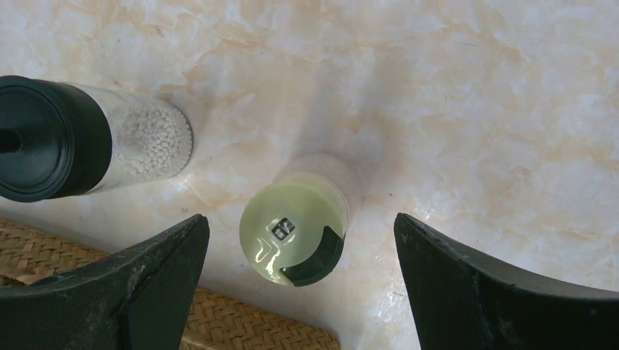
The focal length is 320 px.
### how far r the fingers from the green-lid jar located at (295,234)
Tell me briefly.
Around 1.3 cm, I'd say.

